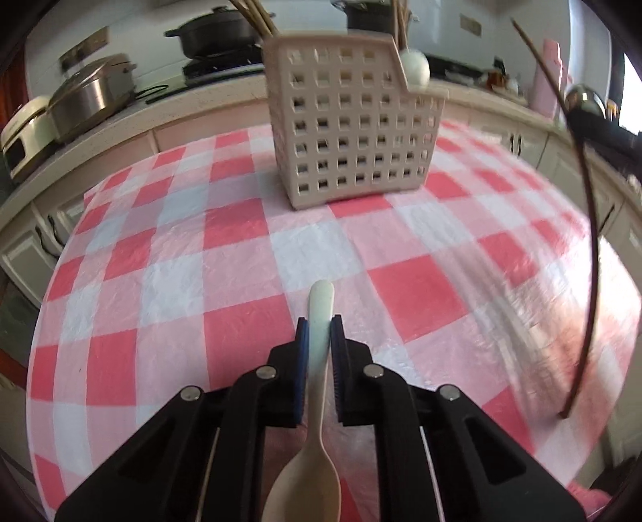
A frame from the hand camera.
[request] Please report the distance between the lens and the cream spoon located at [316, 385]. Tell me briefly.
[reply] From the viewpoint of this photo, the cream spoon located at [316, 385] is 4.2 in away.
[request] Please report the distance between the lens and the basket located at [353, 124]. Tell me briefly.
[reply] From the viewpoint of this photo, the basket located at [353, 124] is 6.4 in away.
[request] Please report the distance between the lens and the desk located at [168, 281]. Tell me briefly.
[reply] From the viewpoint of this photo, the desk located at [168, 281] is 6.4 in away.
[request] Please report the distance between the lens and the spot at [495, 398]. Tell me briefly.
[reply] From the viewpoint of this photo, the spot at [495, 398] is 4.0 in away.
[request] Please report the distance between the lens and the spot at [294, 398]. Tell me briefly.
[reply] From the viewpoint of this photo, the spot at [294, 398] is 2.8 in away.
